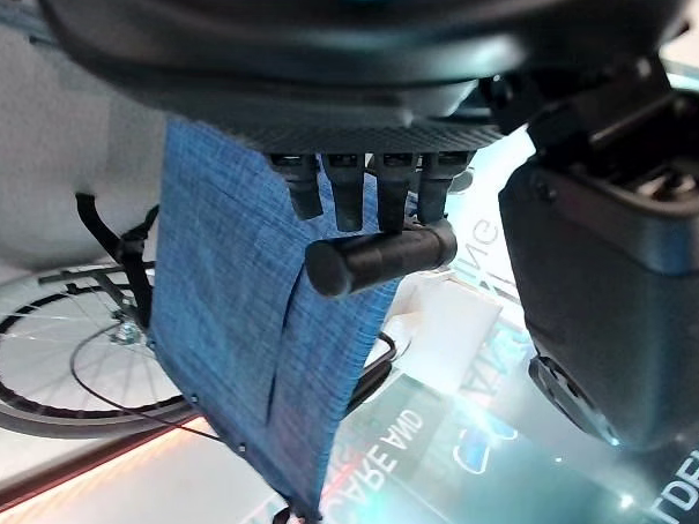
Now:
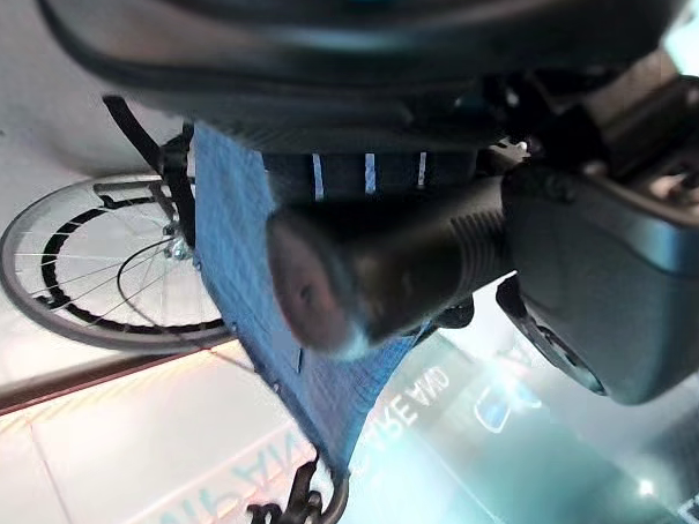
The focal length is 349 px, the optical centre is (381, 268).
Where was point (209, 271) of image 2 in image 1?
[168, 347]
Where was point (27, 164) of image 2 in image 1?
out of view
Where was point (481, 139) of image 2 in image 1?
on the gripper
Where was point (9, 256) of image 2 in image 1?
out of view
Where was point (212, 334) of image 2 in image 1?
[174, 406]
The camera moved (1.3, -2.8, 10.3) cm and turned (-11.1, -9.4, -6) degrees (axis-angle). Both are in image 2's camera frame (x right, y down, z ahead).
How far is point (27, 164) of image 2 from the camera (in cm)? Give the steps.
Match in image 1: out of view, so can't triangulate
Depth: about 62.9 cm
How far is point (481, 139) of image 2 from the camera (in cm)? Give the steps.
Match in image 1: it moves with the camera, so can't triangulate
Depth: about 8.3 cm
